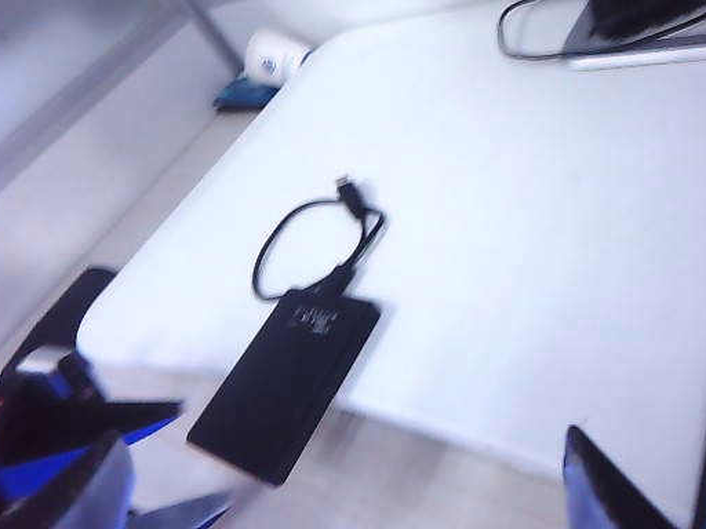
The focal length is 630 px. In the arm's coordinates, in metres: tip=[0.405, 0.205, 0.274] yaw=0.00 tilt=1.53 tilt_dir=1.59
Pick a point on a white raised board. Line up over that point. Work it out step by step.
White raised board: pixel (539, 226)
Where the gripper would land: below the picture
Gap right in the picture ≈ 0.011 m
Gap up in the picture ≈ 0.254 m
Picture right, in the arm's axes = (cos(yaw), sin(yaw)) = (cos(0.00), sin(0.00)) = (1.000, 0.000)
Picture up, in the arm's axes = (-sin(yaw), cos(yaw)) = (0.000, 1.000)
Move = gap right × picture right + gap up × picture up = 0.011 × (1.000, 0.000) + 0.254 × (0.000, 1.000) = (0.011, 0.254) m
Goal = tip + move = (0.405, 0.205) + (0.011, 0.254) = (0.416, 0.459) m
Distance to move = √(0.011² + 0.254²) = 0.254 m
Lined up before the move (within 0.02 m)? 0.254 ≥ 0.02, so no
